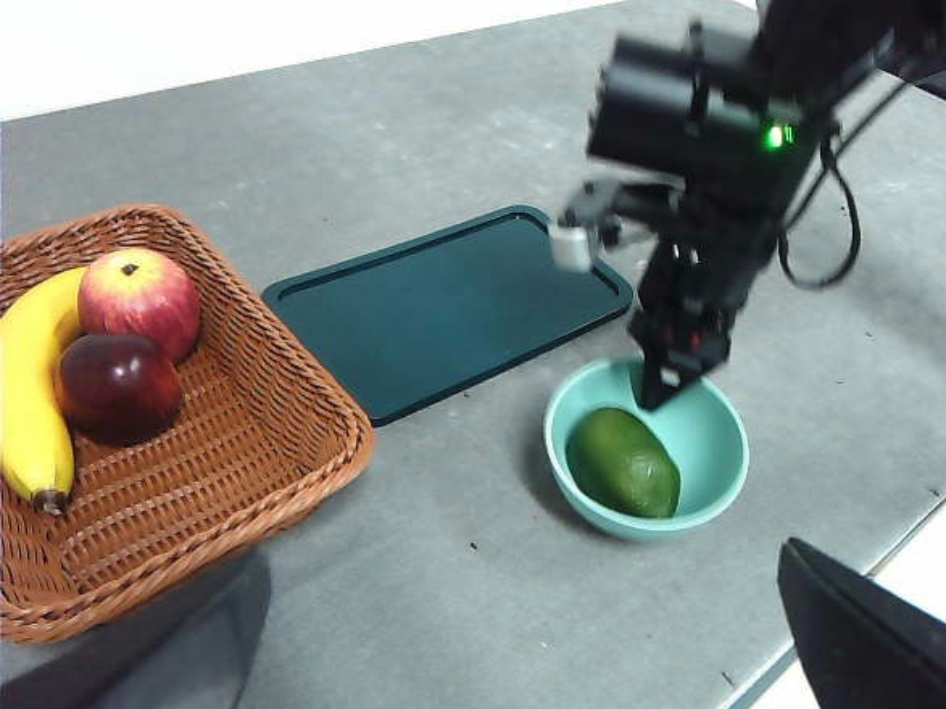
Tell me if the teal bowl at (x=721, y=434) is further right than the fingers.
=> yes
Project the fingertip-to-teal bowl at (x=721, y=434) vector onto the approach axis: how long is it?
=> 0.314 m
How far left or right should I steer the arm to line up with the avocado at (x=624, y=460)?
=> right: 0.057 m
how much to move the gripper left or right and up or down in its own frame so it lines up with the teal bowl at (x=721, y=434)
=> right: 0.120 m; down: 0.117 m
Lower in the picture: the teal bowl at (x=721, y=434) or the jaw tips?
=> the jaw tips
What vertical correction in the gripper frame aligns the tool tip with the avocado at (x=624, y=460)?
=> down: 0.124 m
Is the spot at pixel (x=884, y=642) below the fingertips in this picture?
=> yes
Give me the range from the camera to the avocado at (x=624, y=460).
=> 0.440 m
